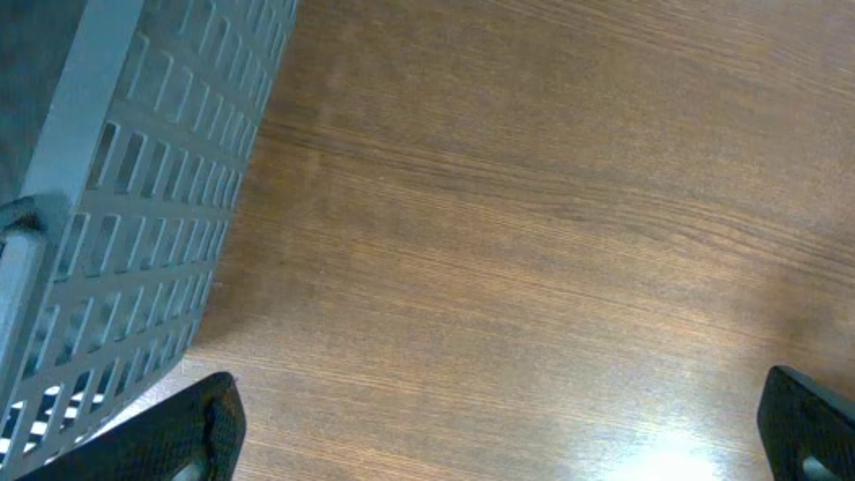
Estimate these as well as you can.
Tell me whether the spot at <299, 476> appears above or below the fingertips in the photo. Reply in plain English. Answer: The spot at <299, 476> appears below the fingertips in the photo.
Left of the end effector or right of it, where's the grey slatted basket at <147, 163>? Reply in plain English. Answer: The lateral correction needed for the grey slatted basket at <147, 163> is to the left.
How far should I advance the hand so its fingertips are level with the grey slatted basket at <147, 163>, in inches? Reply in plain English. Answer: Counting only the direction the gripper points, the grey slatted basket at <147, 163> is ahead of the jaw tips by 6 in.
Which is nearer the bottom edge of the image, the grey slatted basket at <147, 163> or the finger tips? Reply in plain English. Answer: The finger tips are nearer the bottom of the image than the grey slatted basket at <147, 163>.
